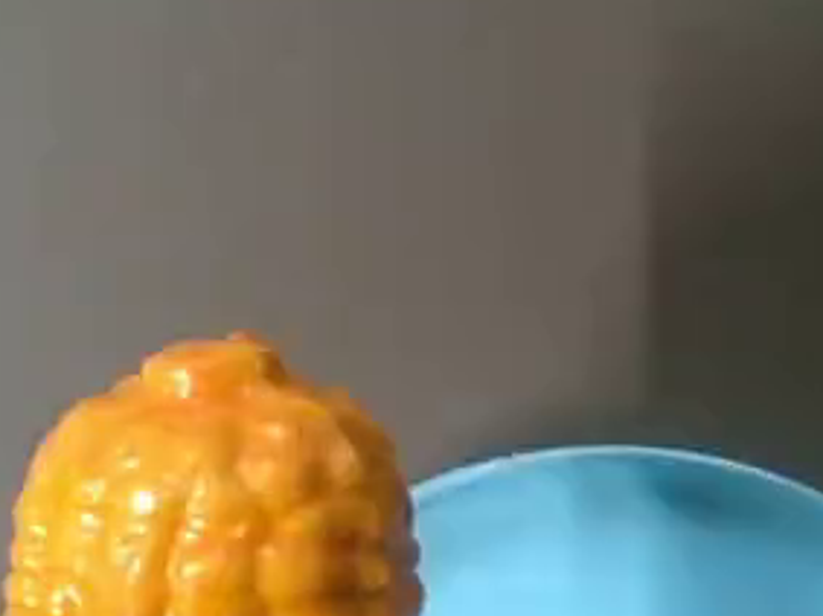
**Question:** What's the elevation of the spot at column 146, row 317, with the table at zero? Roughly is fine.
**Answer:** ~0.00 metres

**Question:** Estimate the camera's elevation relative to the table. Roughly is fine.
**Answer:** ~0.24 metres

